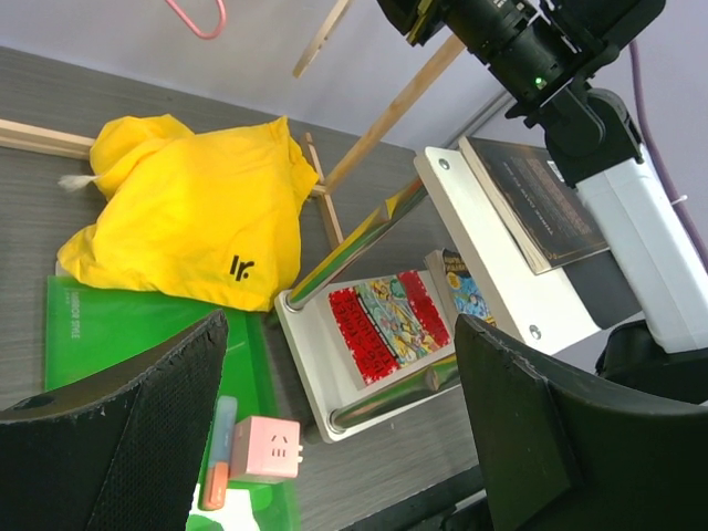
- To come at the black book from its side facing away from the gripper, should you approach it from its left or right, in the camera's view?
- right
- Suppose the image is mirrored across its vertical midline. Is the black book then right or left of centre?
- left
